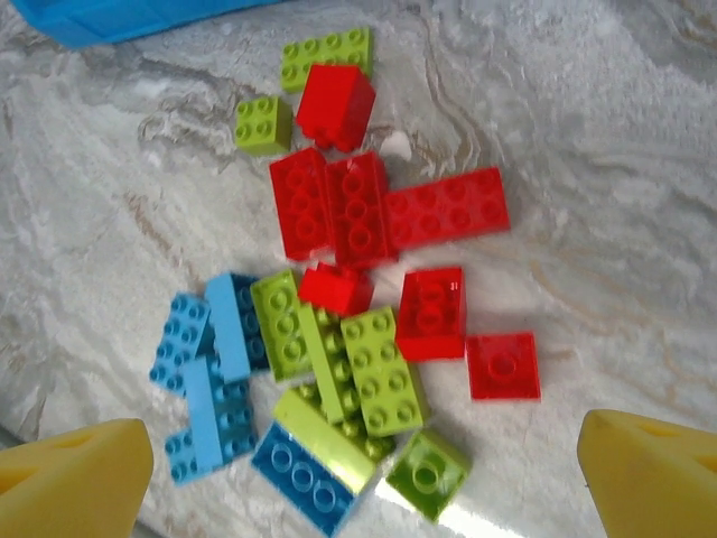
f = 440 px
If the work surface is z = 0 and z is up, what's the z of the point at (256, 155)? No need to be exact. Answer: about 0 in
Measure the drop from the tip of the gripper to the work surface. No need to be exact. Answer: about 6 in
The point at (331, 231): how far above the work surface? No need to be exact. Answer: about 1 in
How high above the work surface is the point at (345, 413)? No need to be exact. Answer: about 1 in
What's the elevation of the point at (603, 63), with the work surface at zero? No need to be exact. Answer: about 0 in
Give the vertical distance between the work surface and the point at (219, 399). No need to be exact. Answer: about 1 in
